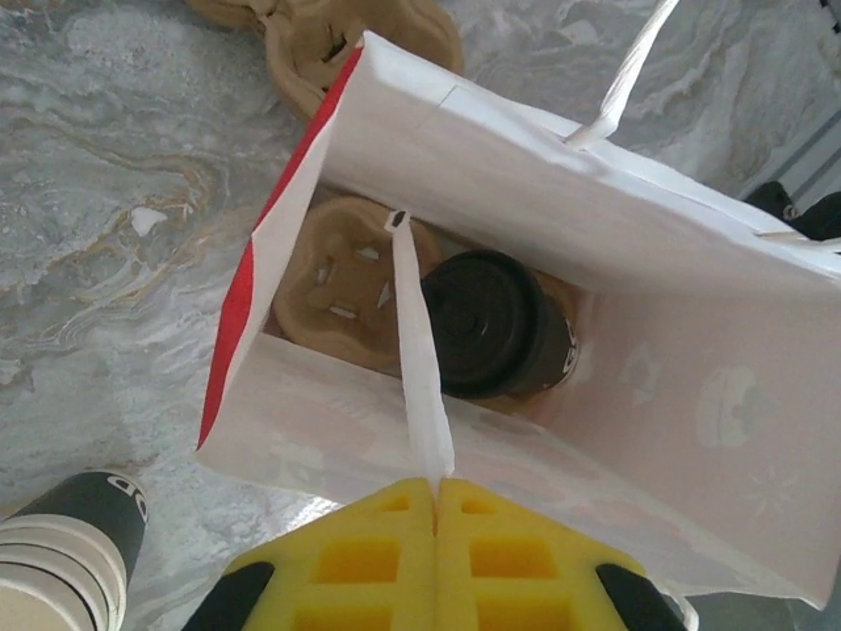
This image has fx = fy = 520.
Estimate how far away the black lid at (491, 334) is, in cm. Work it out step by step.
Physical span ≈ 8.4 cm
Opposite edges: (475, 251), (503, 392)
Span in pixels = √((503 − 475)² + (392 − 251)²) = 144 px
Depth = focal length × physical span ÷ span in pixels = 520 × 8.4 ÷ 144 = 30.3 cm
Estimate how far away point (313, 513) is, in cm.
39.4
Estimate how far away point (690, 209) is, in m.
0.167
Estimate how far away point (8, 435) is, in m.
0.336
